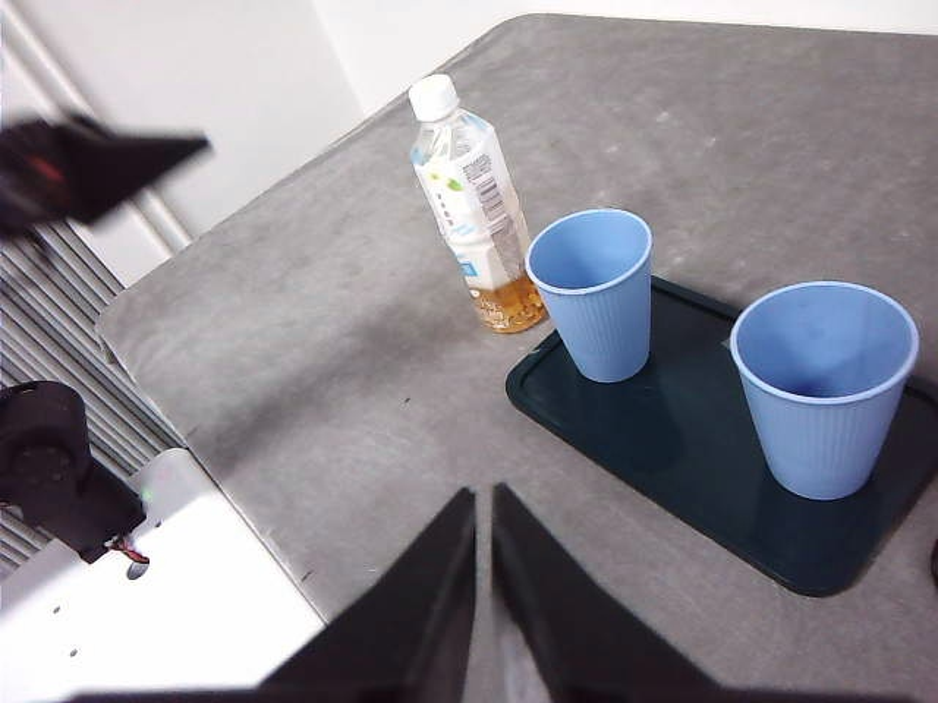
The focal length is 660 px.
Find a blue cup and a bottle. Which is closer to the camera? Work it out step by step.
Blue cup: at (825, 350), depth ≈ 37.5 cm
Bottle: at (458, 160), depth ≈ 45.0 cm
Compare the depths: 37.5 < 45.0
Closer: blue cup
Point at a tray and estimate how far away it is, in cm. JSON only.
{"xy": [671, 431], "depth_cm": 44.1}
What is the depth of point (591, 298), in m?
0.408
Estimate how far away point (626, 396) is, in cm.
47.2
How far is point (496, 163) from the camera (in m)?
0.464
